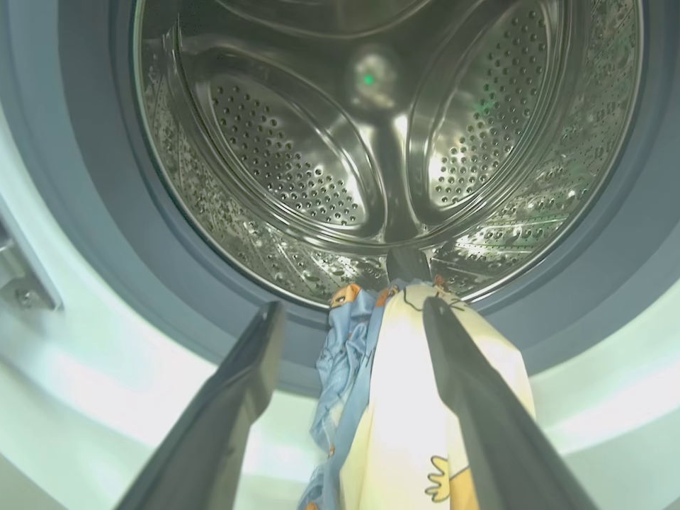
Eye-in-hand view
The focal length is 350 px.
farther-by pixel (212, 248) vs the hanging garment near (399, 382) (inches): 2.5
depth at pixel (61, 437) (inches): 9.6
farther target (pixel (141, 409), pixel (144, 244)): pixel (141, 409)
